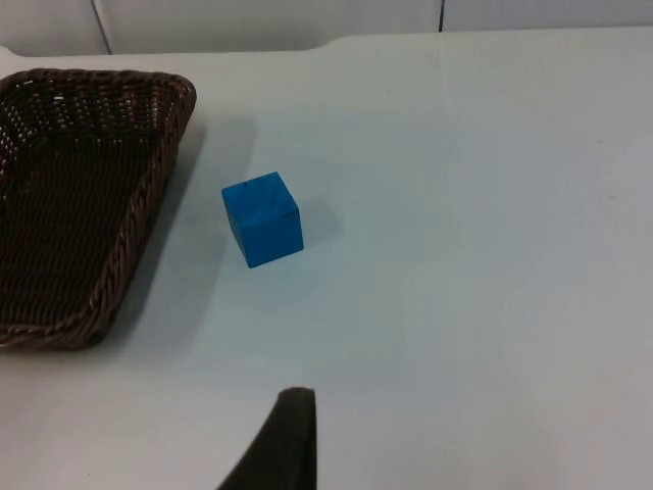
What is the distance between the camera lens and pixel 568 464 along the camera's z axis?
0.389m

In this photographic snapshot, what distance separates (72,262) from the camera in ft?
1.669

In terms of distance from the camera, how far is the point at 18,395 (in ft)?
1.458

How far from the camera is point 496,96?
25.32 inches

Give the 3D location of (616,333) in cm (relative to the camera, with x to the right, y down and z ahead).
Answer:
(20.9, 5.1, 45.0)

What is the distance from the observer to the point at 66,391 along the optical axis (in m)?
0.444

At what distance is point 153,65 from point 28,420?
438 millimetres

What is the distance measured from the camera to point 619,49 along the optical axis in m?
0.687

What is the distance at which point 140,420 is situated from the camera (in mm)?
426

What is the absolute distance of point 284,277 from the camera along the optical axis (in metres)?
0.501

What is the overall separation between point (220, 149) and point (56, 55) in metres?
0.311

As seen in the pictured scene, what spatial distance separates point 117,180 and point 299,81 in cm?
23.1

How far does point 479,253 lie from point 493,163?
0.374 feet

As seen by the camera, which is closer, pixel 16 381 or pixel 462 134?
pixel 16 381

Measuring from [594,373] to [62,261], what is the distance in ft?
1.356

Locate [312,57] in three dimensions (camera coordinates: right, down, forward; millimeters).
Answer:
(-14, -233, 709)

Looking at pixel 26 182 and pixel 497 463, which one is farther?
pixel 26 182

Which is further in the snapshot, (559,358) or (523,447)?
(559,358)

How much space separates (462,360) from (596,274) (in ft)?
0.445

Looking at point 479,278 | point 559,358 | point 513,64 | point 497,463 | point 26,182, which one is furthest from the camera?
point 513,64

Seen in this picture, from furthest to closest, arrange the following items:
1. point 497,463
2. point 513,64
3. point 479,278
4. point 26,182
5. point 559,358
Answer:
point 513,64
point 26,182
point 479,278
point 559,358
point 497,463

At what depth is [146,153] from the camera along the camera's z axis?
1.940ft

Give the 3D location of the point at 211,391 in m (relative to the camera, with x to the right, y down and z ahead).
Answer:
(-0.080, 0.090, 0.437)
